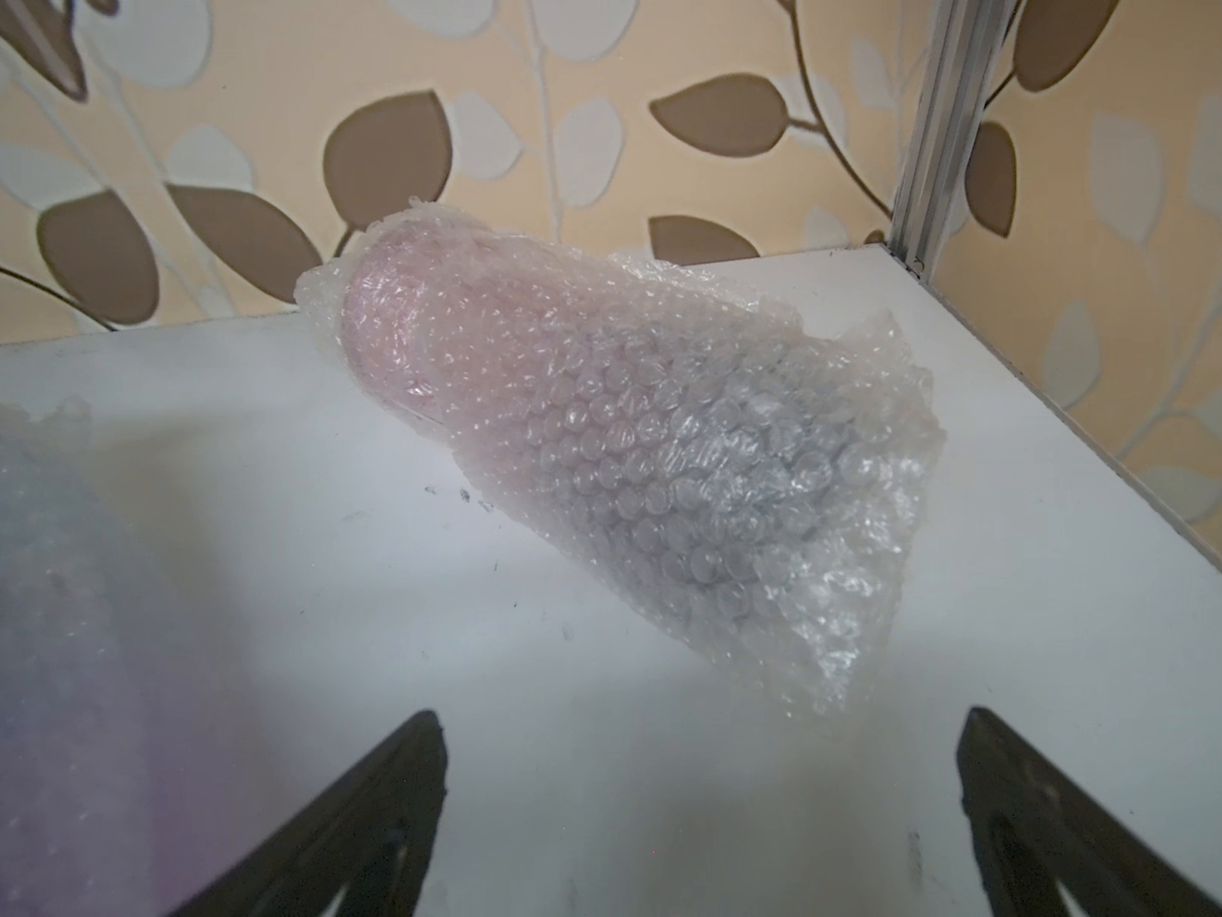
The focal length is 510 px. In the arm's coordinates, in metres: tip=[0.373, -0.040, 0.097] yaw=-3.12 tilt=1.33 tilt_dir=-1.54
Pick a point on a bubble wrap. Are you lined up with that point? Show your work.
Bubble wrap: at (714, 450)
Spot straight below the gripper: (696, 875)
Offset right in the image ~ 0.009 m
Offset up in the image ~ 0.080 m
Image right, in the arm's axes = (cos(yaw), sin(yaw)) = (cos(-3.12), sin(-3.12)) = (-1.000, -0.022)
Image up, in the arm's axes = (-sin(yaw), cos(yaw)) = (0.022, -1.000)
Move = offset right * image right + offset up * image up = 0.009 * (-1.000, -0.022) + 0.080 * (0.022, -1.000) = (-0.007, -0.080) m
New position = tip + move = (0.373, -0.040) + (-0.007, -0.080) = (0.366, -0.120) m
Distance to move = sqrt((-0.007)**2 + (-0.080)**2) = 0.080 m
Lined up (within 0.02 m)? 0.080 >= 0.02, so no
